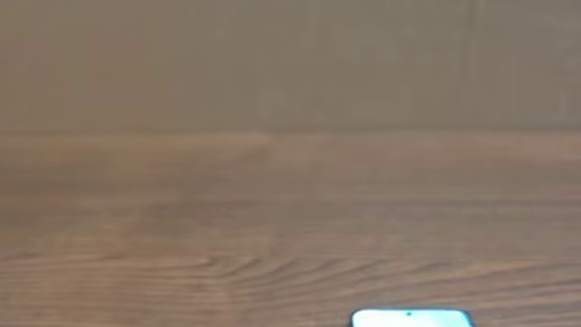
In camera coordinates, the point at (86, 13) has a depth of 58.4 centimeters.
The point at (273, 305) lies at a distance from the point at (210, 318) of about 4.5 centimeters.
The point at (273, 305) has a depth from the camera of 35.7 centimeters.
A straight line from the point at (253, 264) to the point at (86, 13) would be 37.6 centimeters long.
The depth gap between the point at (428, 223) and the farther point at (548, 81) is 15.8 centimeters.
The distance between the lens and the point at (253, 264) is 39.9 centimeters.
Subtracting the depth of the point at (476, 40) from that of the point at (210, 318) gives -24.2 centimeters.
